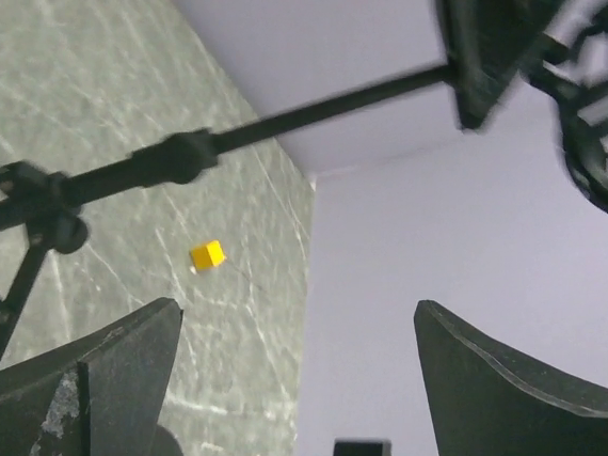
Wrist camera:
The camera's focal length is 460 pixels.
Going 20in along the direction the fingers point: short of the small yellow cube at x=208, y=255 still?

no

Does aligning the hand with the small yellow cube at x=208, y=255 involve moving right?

no

